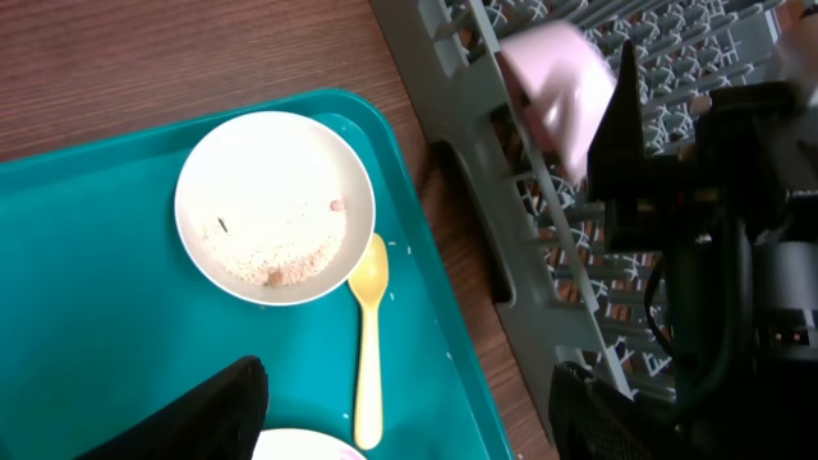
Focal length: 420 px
**Could you estimate how far the soiled bowl seen at (243,151) is from the camera?**
approximately 27 cm

**Could you estimate how far the yellow spoon seen at (371,275) is from the camera?**
approximately 31 cm

**Grasp planning: width of the soiled bowl seen at (243,151)?**
approximately 12 cm

